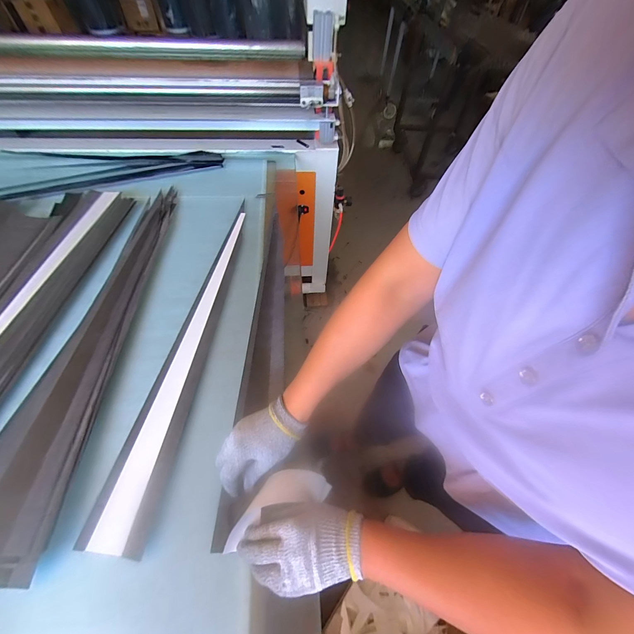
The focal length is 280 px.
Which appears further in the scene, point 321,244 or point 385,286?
point 321,244

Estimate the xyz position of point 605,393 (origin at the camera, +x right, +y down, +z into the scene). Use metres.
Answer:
(0.165, 0.044, 0.160)

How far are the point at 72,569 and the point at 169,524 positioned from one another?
0.115m

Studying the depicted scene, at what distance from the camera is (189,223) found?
0.770 metres

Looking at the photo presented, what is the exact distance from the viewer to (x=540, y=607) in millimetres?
221

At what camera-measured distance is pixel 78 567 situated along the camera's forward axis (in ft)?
1.192

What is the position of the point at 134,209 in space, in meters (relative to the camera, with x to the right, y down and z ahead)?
(-0.512, -0.303, 0.789)

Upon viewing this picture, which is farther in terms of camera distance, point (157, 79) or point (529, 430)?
point (157, 79)

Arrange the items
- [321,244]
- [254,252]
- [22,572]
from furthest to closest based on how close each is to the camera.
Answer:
[321,244], [254,252], [22,572]

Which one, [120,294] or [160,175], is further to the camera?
[160,175]

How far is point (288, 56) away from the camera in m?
1.290

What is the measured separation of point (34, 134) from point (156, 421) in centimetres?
123.0

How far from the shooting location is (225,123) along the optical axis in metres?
0.945

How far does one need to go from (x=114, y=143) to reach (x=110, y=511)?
116.8 centimetres

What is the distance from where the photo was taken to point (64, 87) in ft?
2.877

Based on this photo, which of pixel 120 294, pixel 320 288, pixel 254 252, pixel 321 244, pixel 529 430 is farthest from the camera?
pixel 320 288

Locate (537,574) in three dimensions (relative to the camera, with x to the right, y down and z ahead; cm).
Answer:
(18.7, 21.8, 23.8)

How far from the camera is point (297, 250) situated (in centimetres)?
138.2

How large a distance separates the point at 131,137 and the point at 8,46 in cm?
100.8

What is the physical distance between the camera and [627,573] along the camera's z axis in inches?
6.95

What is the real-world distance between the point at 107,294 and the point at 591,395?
0.740 meters

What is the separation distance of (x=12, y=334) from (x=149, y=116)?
784 millimetres

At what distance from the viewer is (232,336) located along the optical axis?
0.583 metres
